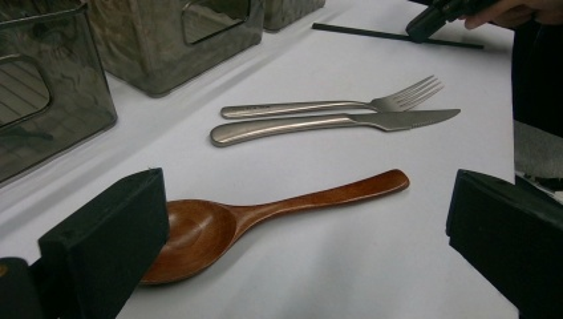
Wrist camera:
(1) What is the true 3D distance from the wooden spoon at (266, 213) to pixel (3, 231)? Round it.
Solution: 0.13 m
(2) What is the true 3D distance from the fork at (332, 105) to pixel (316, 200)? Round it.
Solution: 0.10 m
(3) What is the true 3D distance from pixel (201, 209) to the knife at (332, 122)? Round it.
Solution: 0.13 m
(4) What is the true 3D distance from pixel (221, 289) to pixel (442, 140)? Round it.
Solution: 0.21 m
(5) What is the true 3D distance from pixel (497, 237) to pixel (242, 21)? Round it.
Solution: 0.27 m
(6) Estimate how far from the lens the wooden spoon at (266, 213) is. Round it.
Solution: 0.16 m
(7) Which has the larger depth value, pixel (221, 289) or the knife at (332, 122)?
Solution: the knife at (332, 122)
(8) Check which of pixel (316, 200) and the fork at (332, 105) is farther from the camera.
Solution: the fork at (332, 105)
